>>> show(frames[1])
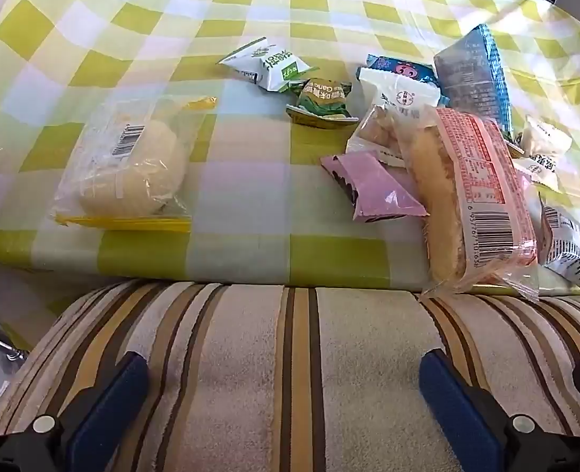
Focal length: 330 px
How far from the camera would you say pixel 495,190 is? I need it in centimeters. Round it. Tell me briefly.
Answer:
Looks like 15 cm.
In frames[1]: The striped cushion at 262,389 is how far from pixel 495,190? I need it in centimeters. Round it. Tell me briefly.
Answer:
roughly 15 cm
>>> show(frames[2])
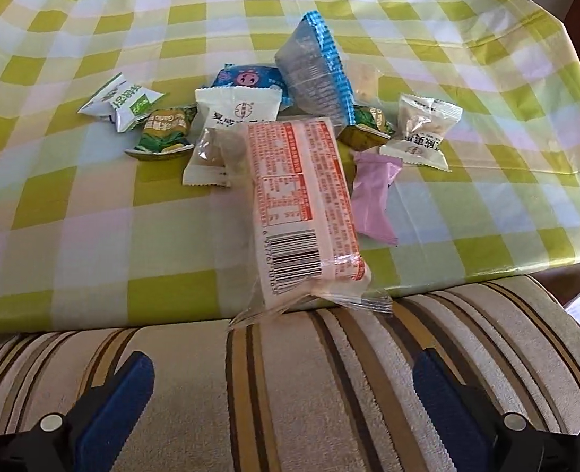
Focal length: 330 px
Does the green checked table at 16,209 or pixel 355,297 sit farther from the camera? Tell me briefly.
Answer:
The green checked table at 16,209 is the farther one.
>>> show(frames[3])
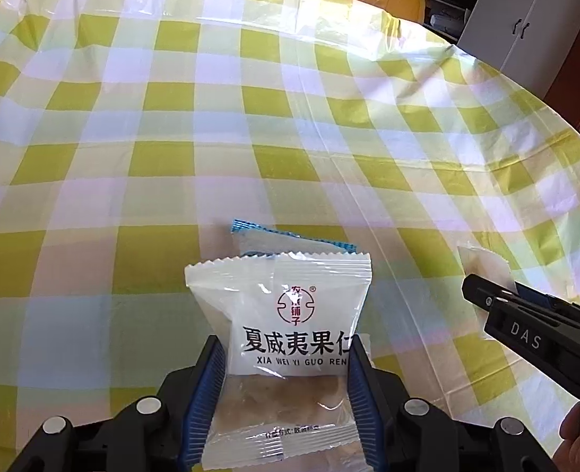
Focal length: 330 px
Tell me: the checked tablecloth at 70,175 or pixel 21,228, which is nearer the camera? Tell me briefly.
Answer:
Pixel 21,228, it seems.
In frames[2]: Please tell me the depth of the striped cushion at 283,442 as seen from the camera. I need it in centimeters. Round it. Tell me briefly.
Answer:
About 10 cm.
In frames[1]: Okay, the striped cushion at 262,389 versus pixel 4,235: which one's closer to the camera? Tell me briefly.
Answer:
The striped cushion at 262,389 is closer.
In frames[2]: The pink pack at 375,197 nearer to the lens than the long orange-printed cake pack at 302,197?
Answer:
no
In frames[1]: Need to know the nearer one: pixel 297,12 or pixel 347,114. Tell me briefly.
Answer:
Pretty sure it's pixel 347,114.
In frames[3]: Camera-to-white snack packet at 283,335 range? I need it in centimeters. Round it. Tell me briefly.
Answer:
Maybe 11 cm.
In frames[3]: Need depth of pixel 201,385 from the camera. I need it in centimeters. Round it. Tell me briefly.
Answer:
Close to 8 cm.
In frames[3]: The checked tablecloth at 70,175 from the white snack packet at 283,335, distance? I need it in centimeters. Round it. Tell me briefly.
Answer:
They're about 23 cm apart.
